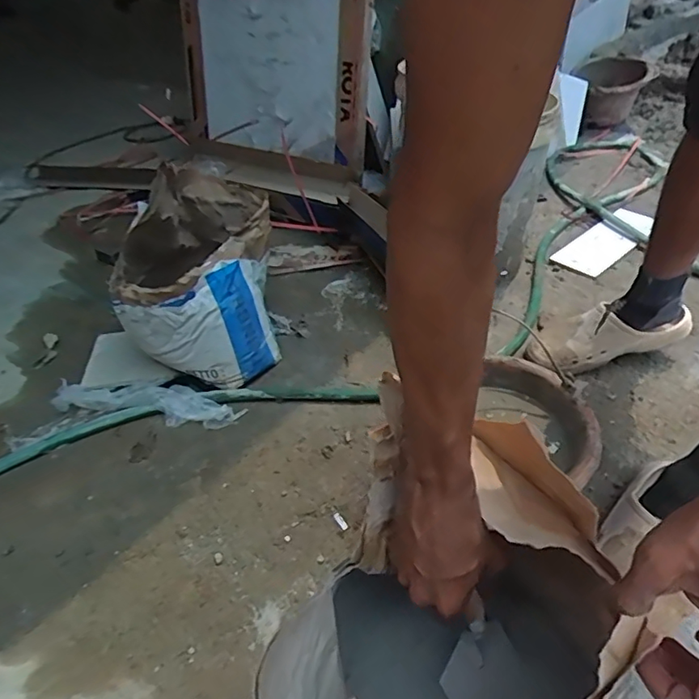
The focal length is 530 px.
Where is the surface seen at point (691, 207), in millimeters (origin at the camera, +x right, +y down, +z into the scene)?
(463, -192, 723)

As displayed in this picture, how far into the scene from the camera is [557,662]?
1.813 ft

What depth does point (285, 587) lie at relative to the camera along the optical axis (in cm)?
69.2

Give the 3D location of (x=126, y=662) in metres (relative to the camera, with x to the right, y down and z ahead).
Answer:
(-0.260, 0.365, 0.622)

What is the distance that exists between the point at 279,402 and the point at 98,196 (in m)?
1.050

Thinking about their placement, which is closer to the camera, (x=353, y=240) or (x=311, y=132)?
(x=353, y=240)

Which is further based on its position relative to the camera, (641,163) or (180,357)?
(641,163)

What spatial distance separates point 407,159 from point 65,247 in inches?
53.74

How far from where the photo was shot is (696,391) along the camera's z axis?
91.3 centimetres

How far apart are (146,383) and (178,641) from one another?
458mm

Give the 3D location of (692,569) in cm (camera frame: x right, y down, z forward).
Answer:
(18.6, 11.9, 28.9)

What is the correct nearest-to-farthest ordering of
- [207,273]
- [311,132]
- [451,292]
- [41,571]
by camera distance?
1. [451,292]
2. [41,571]
3. [207,273]
4. [311,132]

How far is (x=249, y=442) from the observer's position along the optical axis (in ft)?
2.881

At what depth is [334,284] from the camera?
121.5 cm

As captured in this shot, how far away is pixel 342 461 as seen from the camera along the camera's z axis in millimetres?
840

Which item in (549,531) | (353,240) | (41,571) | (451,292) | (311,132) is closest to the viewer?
(451,292)

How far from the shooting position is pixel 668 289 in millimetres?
861

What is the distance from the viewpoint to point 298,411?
0.924 meters

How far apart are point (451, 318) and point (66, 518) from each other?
698 mm

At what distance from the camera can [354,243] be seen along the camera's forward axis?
1.316 m

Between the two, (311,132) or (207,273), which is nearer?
(207,273)

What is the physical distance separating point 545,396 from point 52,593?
0.702m

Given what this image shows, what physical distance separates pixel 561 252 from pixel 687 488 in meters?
0.712
